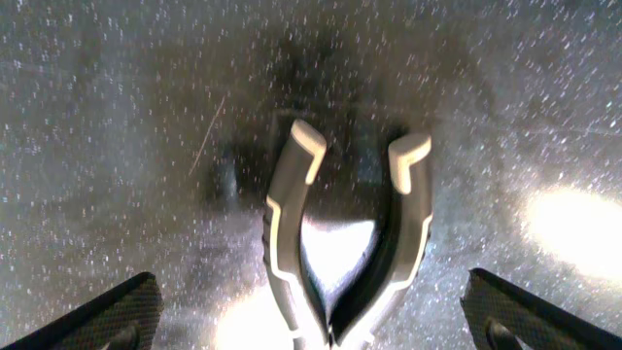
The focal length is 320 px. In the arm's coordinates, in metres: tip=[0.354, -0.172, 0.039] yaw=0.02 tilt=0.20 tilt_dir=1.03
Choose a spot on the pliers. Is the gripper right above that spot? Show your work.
Pliers: at (289, 227)
Where the gripper would land: (303, 268)
Gap right in the image ~ -0.005 m
Gap up in the image ~ 0.016 m
Image right, in the arm's axes = (cos(yaw), sin(yaw)) = (cos(0.02), sin(0.02)) = (1.000, 0.020)
Image up, in the arm's axes = (-sin(yaw), cos(yaw)) = (-0.020, 1.000)
Move = gap right * image right + gap up * image up = -0.005 * (1.000, 0.020) + 0.016 * (-0.020, 1.000) = (-0.005, 0.016) m
Target = tip + move = (0.354, -0.172) + (-0.005, 0.016) = (0.349, -0.156) m
Distance to move = sqrt((-0.005)**2 + 0.016**2) = 0.017 m
Lined up (within 0.02 m)? 0.017 < 0.02, so yes
